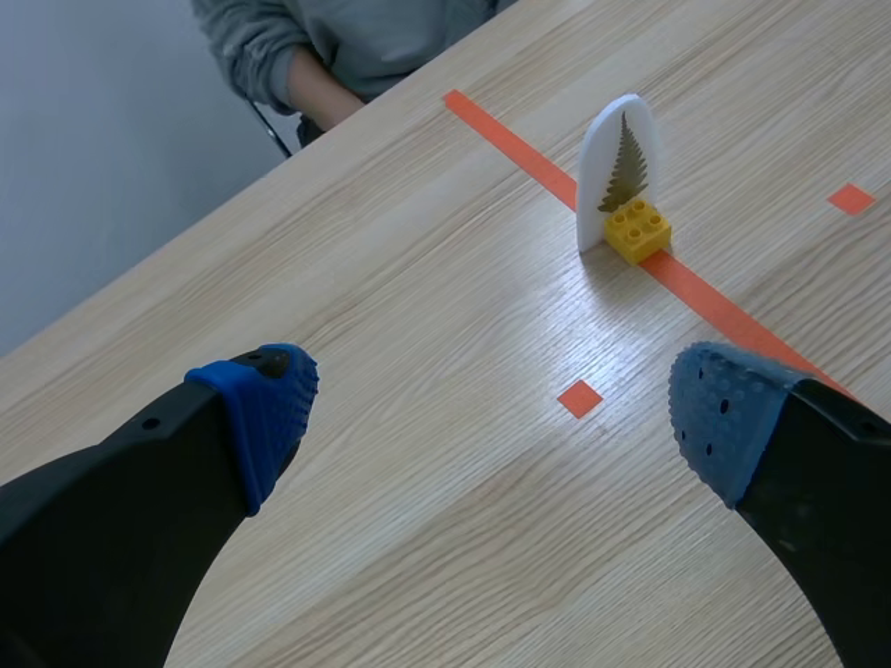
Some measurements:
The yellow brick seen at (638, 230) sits 36 centimeters from the camera.
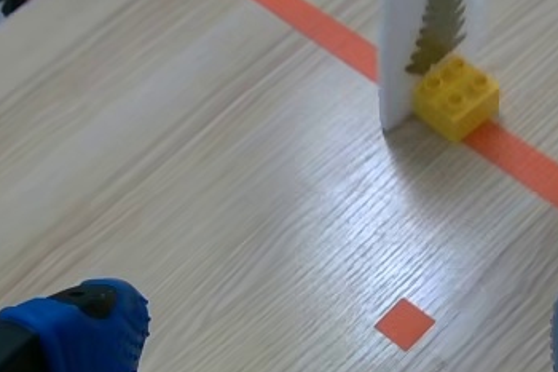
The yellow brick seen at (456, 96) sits 32 centimeters from the camera.
